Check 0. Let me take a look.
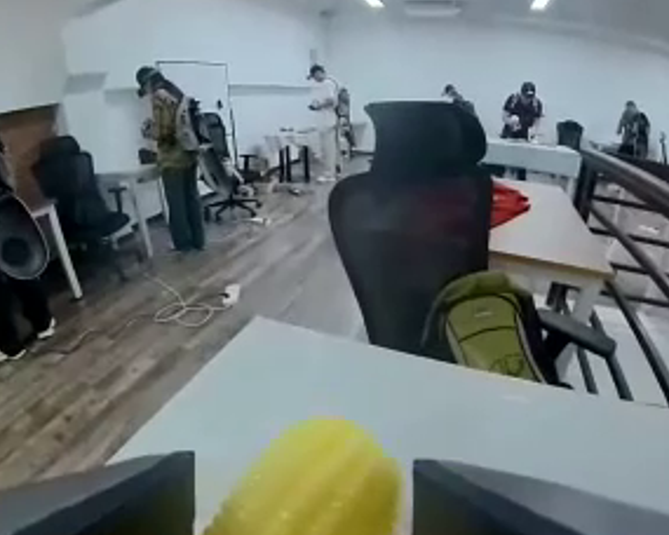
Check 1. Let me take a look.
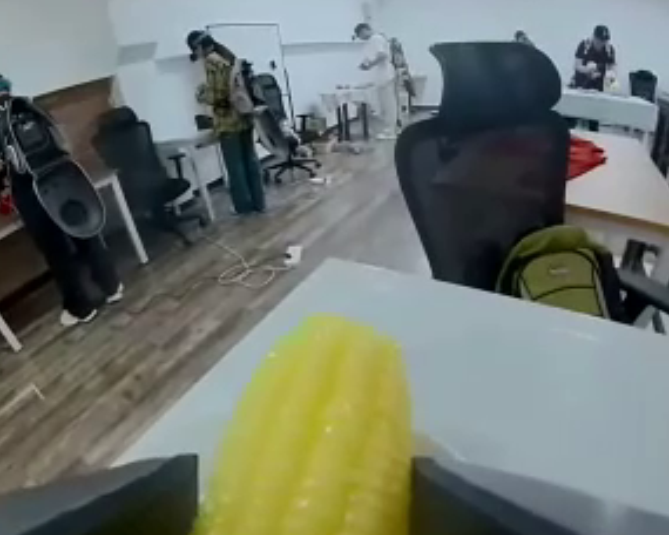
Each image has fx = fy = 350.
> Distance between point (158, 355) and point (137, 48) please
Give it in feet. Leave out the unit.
8.4
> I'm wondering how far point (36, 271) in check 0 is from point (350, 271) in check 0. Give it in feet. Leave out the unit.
5.8
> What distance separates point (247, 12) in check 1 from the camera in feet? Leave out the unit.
11.0
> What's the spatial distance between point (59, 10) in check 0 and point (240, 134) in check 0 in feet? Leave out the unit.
8.5
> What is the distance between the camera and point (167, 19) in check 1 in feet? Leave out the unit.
8.6
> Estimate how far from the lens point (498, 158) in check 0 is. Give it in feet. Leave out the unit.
12.4
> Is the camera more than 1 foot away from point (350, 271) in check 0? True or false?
true
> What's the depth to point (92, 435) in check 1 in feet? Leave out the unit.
4.0
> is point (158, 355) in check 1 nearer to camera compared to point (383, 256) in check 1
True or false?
true
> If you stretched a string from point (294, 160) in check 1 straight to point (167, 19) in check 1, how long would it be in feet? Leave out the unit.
6.1
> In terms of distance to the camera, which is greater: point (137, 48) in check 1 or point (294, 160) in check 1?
point (294, 160) in check 1
